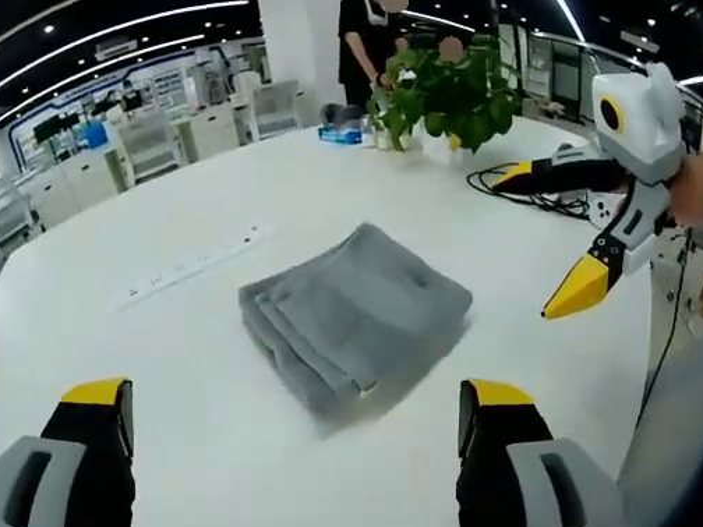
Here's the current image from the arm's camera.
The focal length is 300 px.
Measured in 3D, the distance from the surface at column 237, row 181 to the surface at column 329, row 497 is 68 cm.
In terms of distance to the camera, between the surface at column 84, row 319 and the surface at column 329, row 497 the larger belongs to the surface at column 84, row 319.
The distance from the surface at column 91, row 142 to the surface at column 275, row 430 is 342 cm.
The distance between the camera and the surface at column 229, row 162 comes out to 80 cm.
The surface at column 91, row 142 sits 197 cm from the camera.
